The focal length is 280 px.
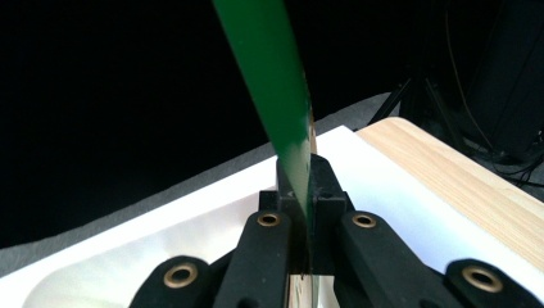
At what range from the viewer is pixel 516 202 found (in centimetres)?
32.0

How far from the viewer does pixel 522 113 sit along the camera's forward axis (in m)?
1.010

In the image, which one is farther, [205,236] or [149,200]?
[149,200]

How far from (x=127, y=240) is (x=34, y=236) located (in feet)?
3.490

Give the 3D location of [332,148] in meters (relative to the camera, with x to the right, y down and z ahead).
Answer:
(0.089, -0.008, 0.404)

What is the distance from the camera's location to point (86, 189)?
940 mm

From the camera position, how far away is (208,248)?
26.3 centimetres

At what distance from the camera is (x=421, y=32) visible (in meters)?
1.066

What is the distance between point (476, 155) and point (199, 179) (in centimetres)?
120.6

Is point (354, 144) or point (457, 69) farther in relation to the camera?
point (457, 69)

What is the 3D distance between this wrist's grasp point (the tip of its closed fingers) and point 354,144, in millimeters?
312

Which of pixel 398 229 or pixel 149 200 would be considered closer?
pixel 398 229

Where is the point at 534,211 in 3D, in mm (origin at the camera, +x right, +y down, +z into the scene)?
(292, 64, 308)

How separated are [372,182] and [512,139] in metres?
1.101

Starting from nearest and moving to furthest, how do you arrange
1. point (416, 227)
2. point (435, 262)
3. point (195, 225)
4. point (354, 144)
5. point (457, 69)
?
1. point (195, 225)
2. point (435, 262)
3. point (416, 227)
4. point (354, 144)
5. point (457, 69)

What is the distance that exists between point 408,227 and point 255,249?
0.281m

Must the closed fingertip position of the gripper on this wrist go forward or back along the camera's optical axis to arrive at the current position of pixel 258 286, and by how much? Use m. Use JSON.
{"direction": "back", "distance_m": 0.061}

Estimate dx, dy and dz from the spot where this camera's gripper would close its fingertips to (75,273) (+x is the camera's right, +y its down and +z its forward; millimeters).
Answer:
(-167, 90, 111)

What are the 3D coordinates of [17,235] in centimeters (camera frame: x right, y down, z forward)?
(-87.1, 28.0, 94.9)

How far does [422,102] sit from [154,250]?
1.335 metres

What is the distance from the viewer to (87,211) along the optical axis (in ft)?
3.282

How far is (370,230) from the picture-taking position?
67 millimetres

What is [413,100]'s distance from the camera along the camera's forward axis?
1258 millimetres

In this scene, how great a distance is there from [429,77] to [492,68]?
0.219 m

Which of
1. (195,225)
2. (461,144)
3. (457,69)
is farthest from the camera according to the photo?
(461,144)

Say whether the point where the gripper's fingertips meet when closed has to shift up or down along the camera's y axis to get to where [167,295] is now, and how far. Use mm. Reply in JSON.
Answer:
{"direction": "down", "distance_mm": 19}

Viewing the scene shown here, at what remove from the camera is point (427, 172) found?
0.371 metres
